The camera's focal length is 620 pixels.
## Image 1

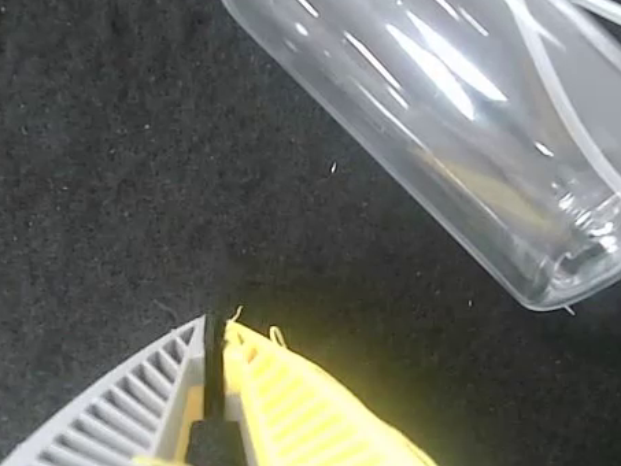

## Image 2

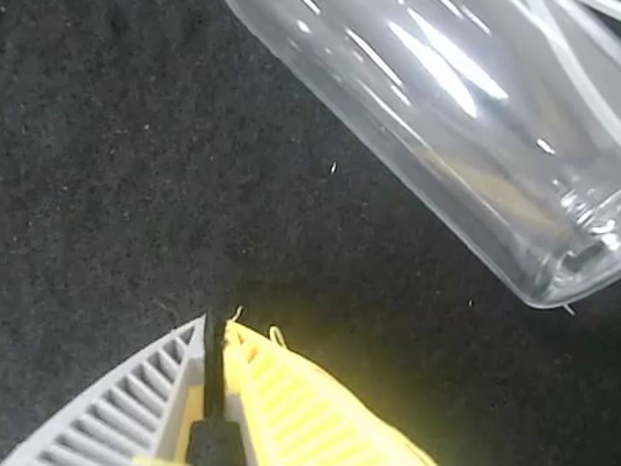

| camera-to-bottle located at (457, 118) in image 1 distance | 5.2 inches. |
